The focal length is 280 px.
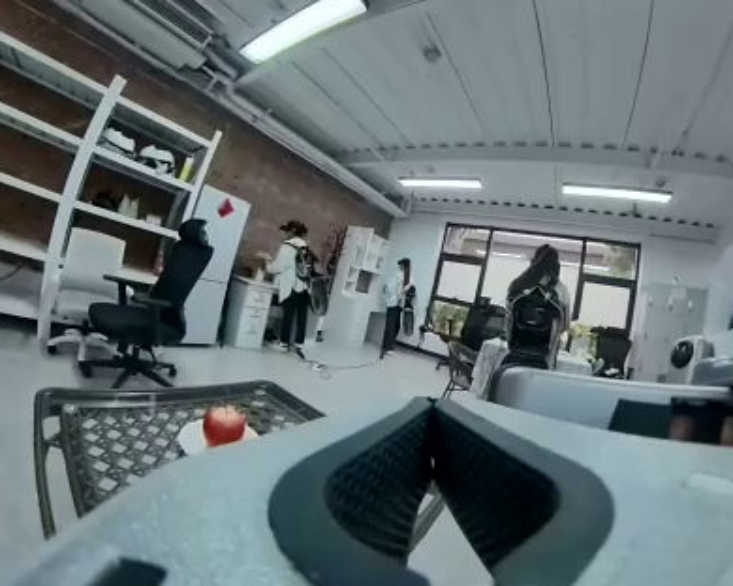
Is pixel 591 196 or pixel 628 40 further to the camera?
pixel 591 196

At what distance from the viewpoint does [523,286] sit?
1.609 m

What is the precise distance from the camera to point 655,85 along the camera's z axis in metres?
1.055

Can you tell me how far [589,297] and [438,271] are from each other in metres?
2.694

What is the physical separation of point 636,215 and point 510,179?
2.220 m

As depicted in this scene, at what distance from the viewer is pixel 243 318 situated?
310.8 cm

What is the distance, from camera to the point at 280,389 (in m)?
0.861

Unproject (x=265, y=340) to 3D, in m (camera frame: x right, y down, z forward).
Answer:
(-1.293, 0.619, 3.705)

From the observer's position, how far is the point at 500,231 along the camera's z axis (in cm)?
458.9

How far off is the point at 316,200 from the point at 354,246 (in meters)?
0.973

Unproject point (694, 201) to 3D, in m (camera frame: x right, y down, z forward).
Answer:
(4.181, -1.095, 2.052)

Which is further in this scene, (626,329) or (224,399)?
(626,329)

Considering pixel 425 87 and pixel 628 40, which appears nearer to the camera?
pixel 628 40

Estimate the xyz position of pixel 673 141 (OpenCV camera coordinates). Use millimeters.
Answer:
(2726, -1344, 1413)

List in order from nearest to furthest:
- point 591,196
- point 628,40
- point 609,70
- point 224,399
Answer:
point 224,399
point 628,40
point 609,70
point 591,196

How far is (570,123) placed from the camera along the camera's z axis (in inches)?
74.67

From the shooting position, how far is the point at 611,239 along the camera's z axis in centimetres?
349.1

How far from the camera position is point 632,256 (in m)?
3.296

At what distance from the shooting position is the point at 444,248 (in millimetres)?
5147

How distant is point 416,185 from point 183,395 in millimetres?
3658

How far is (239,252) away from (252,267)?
0.889 feet

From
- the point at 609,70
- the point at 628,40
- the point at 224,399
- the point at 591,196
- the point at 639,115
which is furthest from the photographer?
the point at 591,196

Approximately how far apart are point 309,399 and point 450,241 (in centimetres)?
386.5
